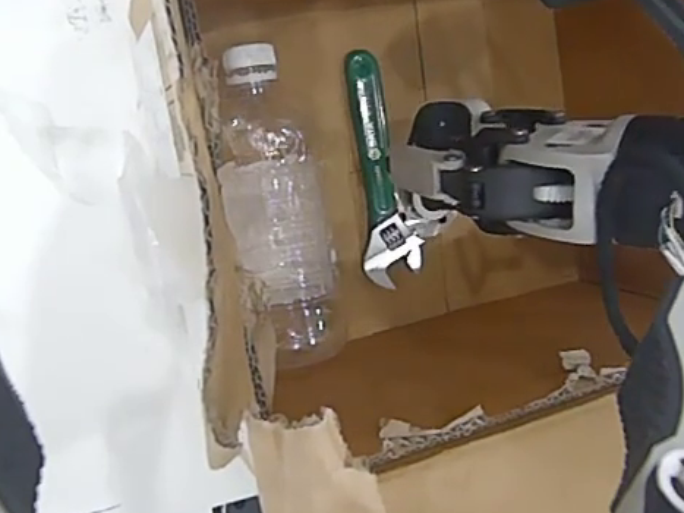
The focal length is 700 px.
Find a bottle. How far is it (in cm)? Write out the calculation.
Location: (270, 195)
Opposite edges: (240, 46), (308, 362)
Size in pixels = sqrt((308 - 240)**2 + (362 - 46)**2) = 323 px
True size ~ 18.7 cm
Distance from the camera = focal length * true size / size in pixels = 700 * 18.7 / 323 = 40.5 cm
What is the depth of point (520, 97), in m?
0.494
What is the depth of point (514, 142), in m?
0.317
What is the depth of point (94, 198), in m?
0.414
